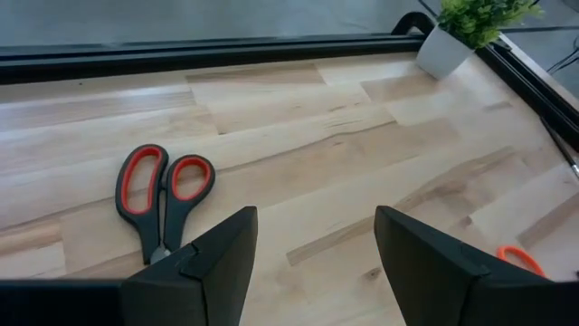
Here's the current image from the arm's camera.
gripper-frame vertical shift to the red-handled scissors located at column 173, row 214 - 58 millimetres down
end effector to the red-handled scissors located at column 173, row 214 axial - 105 millimetres
